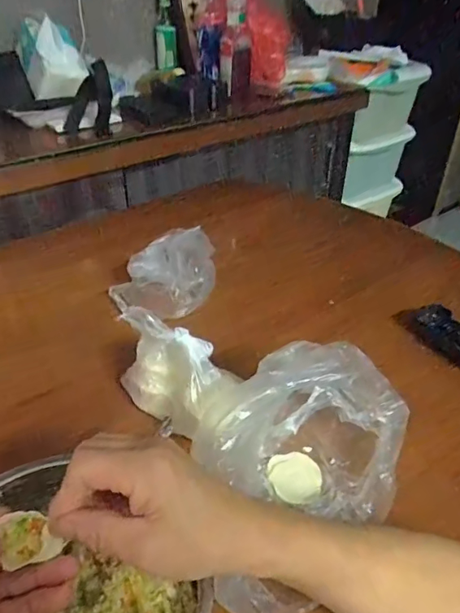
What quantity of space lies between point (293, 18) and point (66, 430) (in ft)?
4.636

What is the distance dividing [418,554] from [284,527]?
9.7 centimetres

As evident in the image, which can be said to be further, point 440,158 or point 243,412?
point 440,158

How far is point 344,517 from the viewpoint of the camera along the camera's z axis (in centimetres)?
41.7

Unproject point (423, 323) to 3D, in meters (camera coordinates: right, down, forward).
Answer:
(0.261, 0.024, 0.663)

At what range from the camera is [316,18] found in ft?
5.169

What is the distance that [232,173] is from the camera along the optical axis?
46.19 inches

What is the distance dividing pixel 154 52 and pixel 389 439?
1223mm

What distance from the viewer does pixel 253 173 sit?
1216mm

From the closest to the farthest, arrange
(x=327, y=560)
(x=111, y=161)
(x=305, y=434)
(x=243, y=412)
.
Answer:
(x=327, y=560) → (x=243, y=412) → (x=305, y=434) → (x=111, y=161)

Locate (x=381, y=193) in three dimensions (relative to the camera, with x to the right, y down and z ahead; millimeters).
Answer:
(575, -430, 1859)

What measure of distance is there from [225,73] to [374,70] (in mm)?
493

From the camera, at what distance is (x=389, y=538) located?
1.072 feet

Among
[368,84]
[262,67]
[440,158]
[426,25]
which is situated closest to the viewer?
[262,67]

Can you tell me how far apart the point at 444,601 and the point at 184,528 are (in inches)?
6.84

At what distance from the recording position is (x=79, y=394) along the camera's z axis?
1033mm

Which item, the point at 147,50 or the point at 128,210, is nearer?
the point at 128,210

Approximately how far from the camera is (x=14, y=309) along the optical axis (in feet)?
3.172

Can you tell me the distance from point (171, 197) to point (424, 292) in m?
0.580

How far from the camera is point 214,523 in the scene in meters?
0.284

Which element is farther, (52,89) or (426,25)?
(426,25)

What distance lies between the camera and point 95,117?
36.82 inches

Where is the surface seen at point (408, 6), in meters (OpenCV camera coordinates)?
(0.594, -1.000, 1.631)
